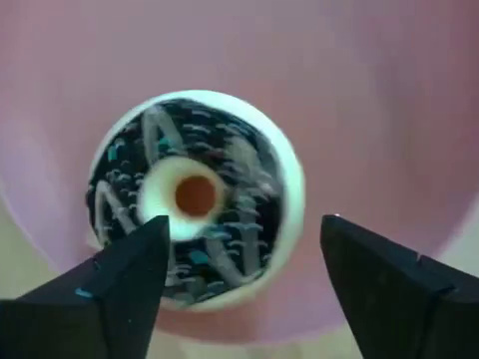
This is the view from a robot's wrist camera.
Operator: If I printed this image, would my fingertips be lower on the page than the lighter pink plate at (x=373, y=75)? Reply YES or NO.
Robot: YES.
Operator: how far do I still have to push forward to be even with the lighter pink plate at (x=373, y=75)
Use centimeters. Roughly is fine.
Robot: 5 cm.
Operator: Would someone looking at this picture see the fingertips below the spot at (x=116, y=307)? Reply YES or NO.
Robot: NO.
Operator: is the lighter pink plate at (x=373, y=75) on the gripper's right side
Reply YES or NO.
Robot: YES
